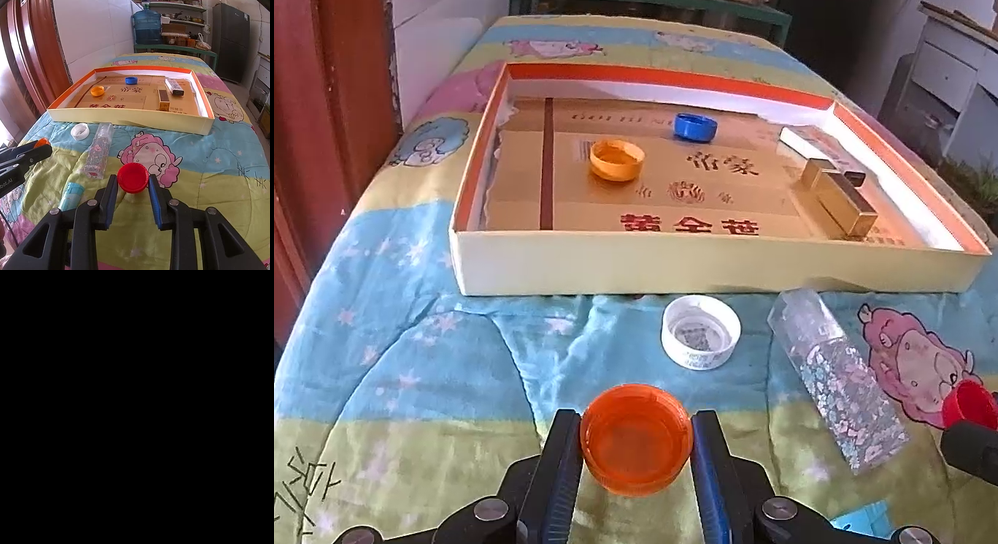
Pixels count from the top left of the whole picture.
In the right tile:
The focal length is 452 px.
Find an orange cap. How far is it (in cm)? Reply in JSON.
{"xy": [637, 449], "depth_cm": 11.9}
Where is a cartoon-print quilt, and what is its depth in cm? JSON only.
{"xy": [415, 361], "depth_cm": 15.4}
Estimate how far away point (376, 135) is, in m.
0.254
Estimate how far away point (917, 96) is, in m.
1.344
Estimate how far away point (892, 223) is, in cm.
27.9
